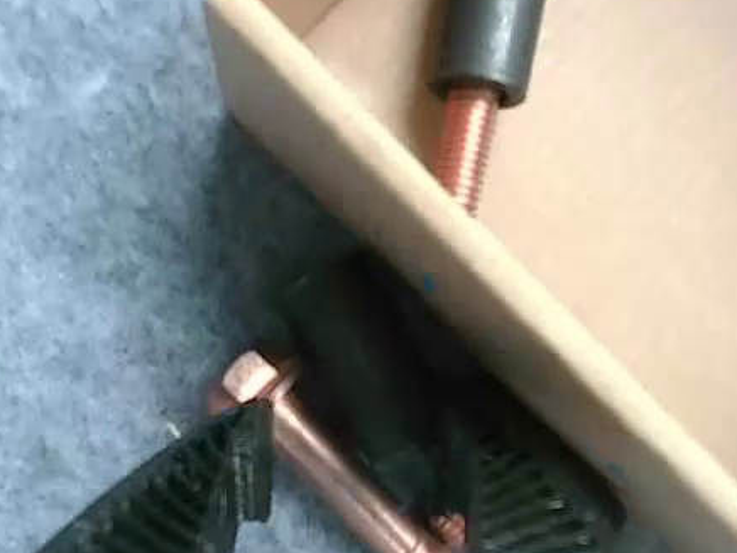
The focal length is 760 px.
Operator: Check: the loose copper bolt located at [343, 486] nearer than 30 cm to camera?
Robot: Yes
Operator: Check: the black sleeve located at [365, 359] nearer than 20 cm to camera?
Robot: Yes
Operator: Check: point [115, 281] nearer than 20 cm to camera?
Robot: Yes
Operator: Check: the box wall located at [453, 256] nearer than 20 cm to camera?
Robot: Yes
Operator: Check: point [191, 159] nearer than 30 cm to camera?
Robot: Yes
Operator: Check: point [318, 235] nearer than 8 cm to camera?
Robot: No
